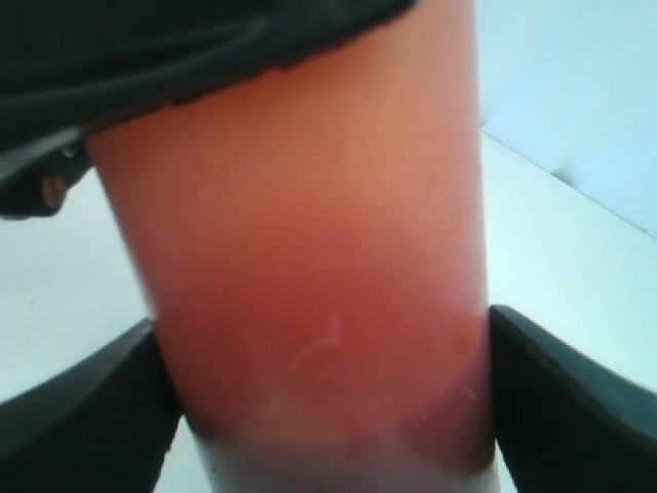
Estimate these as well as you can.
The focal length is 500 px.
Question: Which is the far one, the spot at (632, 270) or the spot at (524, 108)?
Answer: The spot at (524, 108).

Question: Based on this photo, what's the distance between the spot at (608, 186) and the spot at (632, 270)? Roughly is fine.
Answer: 5 in.

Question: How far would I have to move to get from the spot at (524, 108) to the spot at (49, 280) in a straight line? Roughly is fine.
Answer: 23 in.

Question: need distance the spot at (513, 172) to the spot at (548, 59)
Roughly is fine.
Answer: 6 in.

